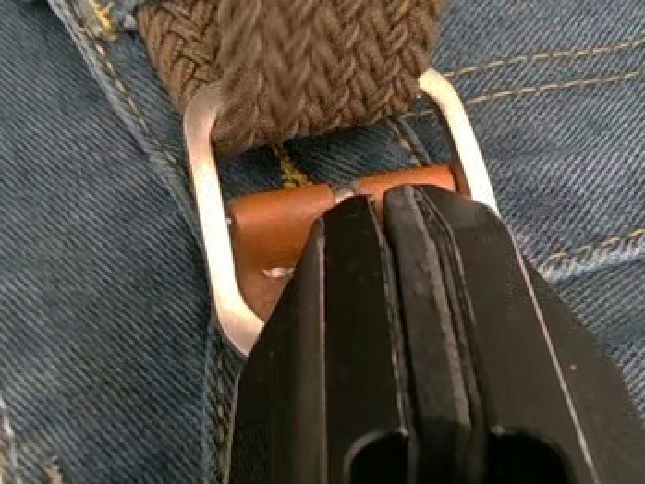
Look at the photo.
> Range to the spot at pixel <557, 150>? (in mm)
113
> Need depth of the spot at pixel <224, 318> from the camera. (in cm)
8.9
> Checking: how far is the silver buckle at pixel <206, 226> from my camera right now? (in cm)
9.2
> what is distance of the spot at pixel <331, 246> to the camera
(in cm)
7.5
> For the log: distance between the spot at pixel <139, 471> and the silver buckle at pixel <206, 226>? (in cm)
3.3
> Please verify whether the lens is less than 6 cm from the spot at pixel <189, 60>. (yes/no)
no
